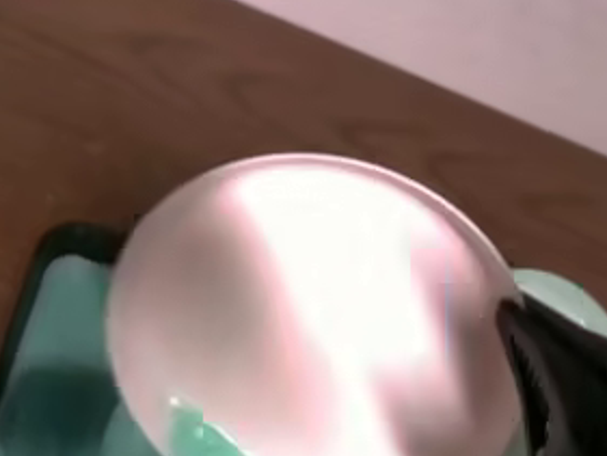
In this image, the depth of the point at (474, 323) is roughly 0.299 metres.
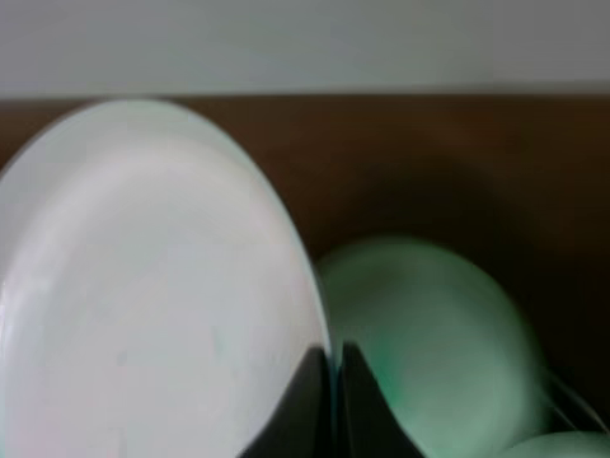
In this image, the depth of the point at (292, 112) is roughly 0.508 metres.
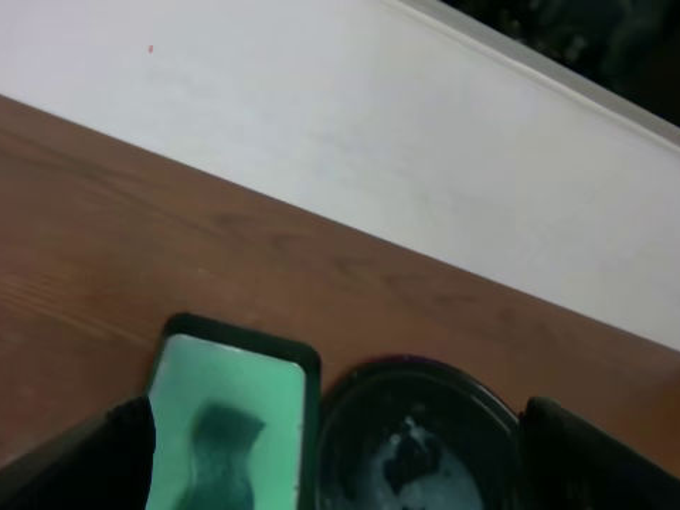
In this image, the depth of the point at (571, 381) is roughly 0.794 metres.
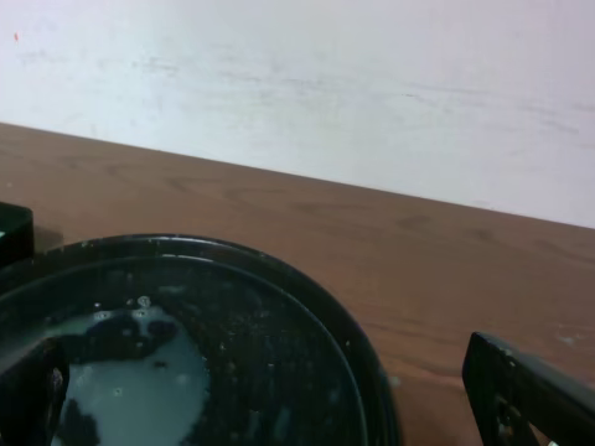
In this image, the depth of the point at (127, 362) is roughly 0.284 metres.
